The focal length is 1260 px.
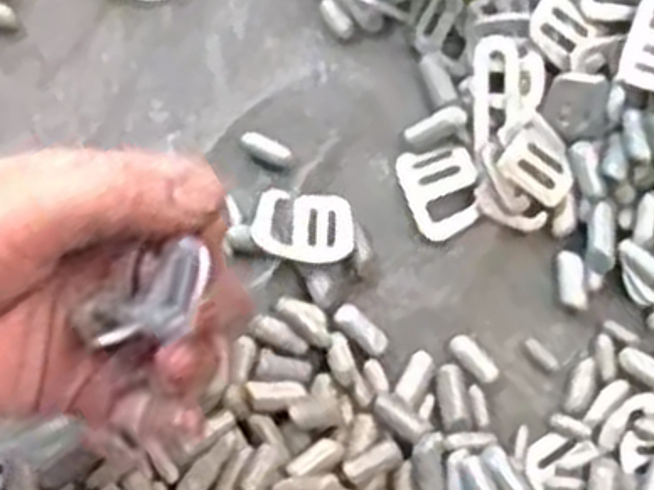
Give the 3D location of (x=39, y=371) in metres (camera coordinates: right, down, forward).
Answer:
(-0.080, 0.035, 0.355)

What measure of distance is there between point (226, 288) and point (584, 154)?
0.153 m

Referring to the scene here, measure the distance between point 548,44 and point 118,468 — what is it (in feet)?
0.657

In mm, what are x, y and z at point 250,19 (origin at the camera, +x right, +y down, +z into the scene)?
(-28, -81, 457)

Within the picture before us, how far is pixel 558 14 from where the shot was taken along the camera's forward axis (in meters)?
0.430

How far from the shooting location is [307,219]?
1.399 feet

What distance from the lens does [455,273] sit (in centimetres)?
42.8

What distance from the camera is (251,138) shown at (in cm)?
44.1

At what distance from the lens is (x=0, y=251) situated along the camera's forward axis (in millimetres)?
316

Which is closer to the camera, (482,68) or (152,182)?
(152,182)

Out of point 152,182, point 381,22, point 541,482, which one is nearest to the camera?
point 152,182

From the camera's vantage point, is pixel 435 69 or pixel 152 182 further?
pixel 435 69

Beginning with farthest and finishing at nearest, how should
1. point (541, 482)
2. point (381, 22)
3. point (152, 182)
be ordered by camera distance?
1. point (381, 22)
2. point (541, 482)
3. point (152, 182)

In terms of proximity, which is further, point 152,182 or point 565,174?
point 565,174

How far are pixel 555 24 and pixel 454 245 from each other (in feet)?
0.272

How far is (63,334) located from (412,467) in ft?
0.405

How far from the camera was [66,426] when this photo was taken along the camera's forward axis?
0.411 metres

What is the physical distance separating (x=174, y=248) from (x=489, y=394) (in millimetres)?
143

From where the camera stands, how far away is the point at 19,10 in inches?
18.20

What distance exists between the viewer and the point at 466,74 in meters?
0.446

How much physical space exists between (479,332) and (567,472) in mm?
54

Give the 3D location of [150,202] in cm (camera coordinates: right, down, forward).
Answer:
(-4.4, -1.1, 32.0)

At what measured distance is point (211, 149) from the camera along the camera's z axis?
448 mm
